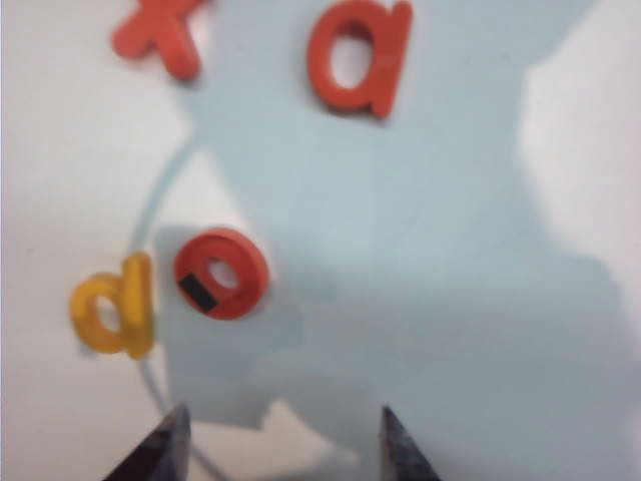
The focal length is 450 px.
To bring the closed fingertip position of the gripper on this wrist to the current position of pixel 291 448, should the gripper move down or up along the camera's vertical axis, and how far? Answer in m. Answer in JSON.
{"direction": "down", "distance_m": 0.027}

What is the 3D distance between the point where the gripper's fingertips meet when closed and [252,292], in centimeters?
3.6

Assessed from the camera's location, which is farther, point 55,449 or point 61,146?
point 55,449

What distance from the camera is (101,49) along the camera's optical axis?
11.1 centimetres

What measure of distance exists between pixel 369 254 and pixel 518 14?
0.062m

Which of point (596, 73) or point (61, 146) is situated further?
point (61, 146)

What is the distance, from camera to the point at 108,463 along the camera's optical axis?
0.157 metres

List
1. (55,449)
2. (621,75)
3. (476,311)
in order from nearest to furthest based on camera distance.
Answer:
(621,75) → (476,311) → (55,449)

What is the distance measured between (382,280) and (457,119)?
43 mm

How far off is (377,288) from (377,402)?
0.036 meters

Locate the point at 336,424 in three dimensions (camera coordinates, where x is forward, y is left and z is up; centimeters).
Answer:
(13.6, -0.3, -5.5)

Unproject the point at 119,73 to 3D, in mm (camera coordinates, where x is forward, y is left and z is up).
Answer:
(112, 51, 41)

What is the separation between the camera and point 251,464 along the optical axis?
0.146 meters

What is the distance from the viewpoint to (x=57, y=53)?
0.113 meters

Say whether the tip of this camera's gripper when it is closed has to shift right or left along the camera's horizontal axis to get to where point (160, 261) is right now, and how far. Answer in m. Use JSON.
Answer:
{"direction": "left", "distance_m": 0.038}

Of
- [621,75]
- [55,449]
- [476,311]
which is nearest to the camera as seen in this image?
[621,75]

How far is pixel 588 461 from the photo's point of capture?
12.5 cm

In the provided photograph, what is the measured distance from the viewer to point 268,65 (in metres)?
0.106

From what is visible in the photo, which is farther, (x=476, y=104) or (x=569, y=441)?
(x=569, y=441)

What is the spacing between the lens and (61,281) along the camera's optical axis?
13.6cm

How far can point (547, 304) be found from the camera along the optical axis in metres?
0.113

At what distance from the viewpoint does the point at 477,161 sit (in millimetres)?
105

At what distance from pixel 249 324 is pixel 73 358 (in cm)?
6.1

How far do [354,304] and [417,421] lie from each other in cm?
4.0

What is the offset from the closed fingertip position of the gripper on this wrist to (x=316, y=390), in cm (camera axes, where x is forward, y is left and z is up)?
(3.7, -0.6, -0.7)

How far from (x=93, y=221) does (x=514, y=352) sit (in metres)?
0.119

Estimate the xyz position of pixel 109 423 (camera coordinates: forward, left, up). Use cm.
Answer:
(15.1, 7.1, -6.1)
